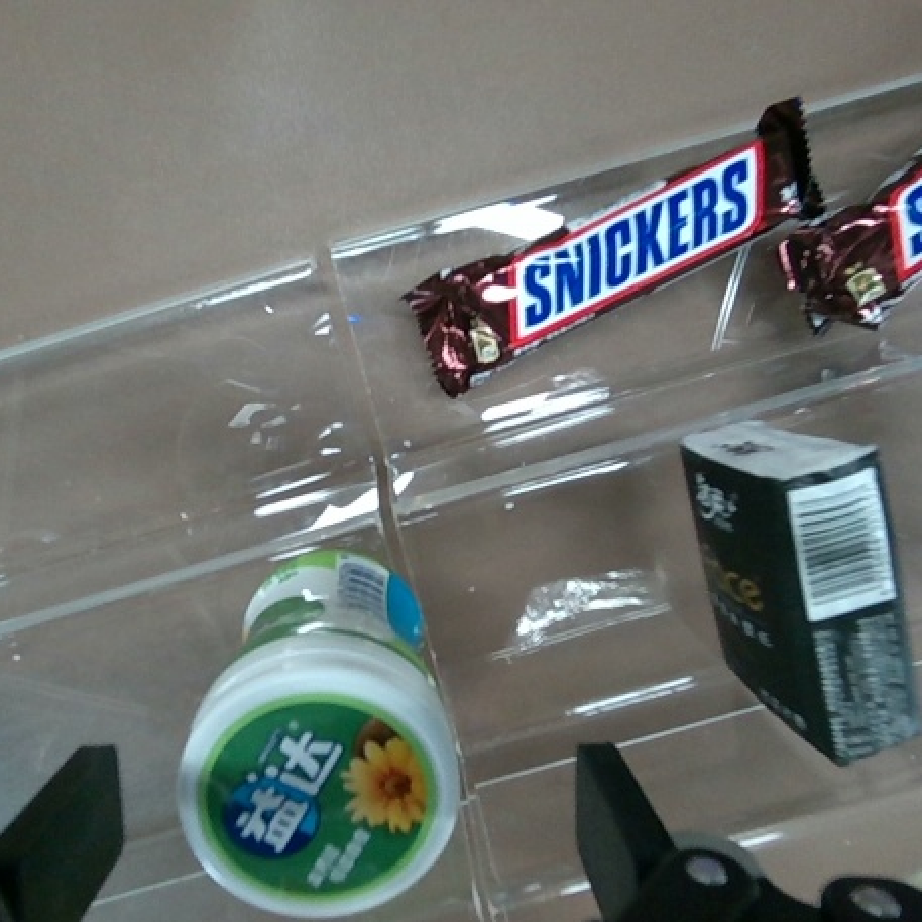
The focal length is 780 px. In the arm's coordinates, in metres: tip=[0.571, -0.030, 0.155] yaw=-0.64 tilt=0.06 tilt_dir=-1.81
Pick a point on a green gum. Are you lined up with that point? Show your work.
Green gum: at (323, 757)
Spot straight below the gripper: (355, 752)
Offset right in the image ≈ -0.006 m
Offset up in the image ≈ 0.004 m
Image right, in the arm's axes = (cos(yaw), sin(yaw)) = (cos(-0.64), sin(-0.64)) = (0.802, -0.597)
Image up, in the arm's axes = (-sin(yaw), cos(yaw)) = (0.597, 0.802)
Move = offset right × image right + offset up × image up = -0.006 × (0.802, -0.597) + 0.004 × (0.597, 0.802) = (-0.002, 0.007) m
Goal = tip + move = (0.571, -0.030) + (-0.002, 0.007) = (0.569, -0.023) m
Length of the move = √((-0.002)² + 0.007²) = 0.007 m
Lined up (within 0.02 m)? 0.007 < 0.02, so yes
